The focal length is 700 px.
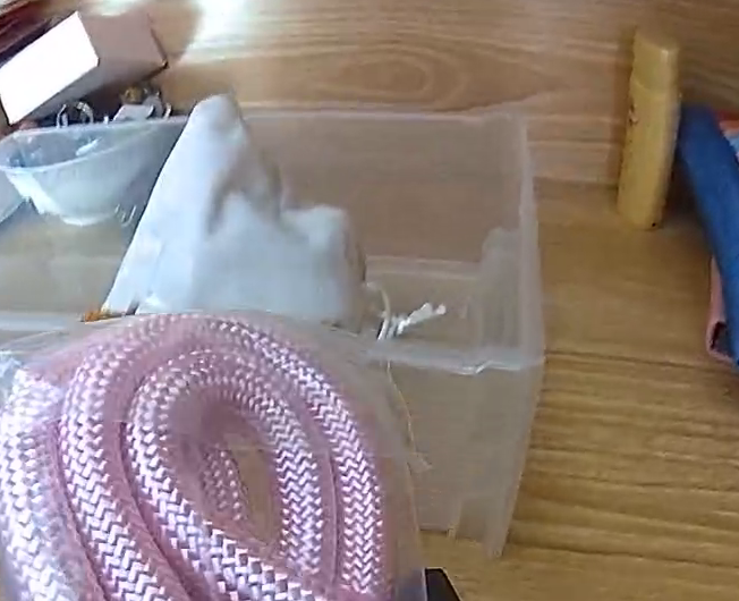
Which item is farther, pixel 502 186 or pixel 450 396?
pixel 502 186

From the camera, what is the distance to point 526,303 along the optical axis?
0.18 metres

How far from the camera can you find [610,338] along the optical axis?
290 millimetres

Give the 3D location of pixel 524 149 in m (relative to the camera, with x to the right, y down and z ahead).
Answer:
(0.058, -0.056, 0.252)

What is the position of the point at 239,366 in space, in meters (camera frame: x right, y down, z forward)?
(-0.023, 0.012, 0.123)

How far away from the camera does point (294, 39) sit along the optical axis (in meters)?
0.39

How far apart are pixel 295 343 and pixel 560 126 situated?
1.008ft

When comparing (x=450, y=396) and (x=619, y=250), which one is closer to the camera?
(x=450, y=396)

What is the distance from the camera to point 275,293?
0.21 m

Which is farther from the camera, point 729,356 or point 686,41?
point 686,41

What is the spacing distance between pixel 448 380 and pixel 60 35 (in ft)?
0.97

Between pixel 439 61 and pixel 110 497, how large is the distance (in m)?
0.34

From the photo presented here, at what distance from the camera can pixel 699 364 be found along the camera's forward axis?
27.5 cm

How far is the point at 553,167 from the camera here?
15.94 inches

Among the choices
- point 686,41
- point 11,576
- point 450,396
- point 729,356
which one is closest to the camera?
point 11,576

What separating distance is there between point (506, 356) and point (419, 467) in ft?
0.16

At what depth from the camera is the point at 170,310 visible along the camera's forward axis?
21.4 centimetres

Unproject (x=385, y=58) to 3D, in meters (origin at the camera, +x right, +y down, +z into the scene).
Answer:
(0.013, -0.139, 0.387)

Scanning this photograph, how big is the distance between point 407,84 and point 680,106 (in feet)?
0.51

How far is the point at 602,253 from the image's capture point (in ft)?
1.13

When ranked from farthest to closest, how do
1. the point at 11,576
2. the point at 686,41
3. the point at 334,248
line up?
the point at 686,41
the point at 334,248
the point at 11,576

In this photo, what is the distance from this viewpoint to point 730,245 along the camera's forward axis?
9.94 inches

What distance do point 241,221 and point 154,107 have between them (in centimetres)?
20.8
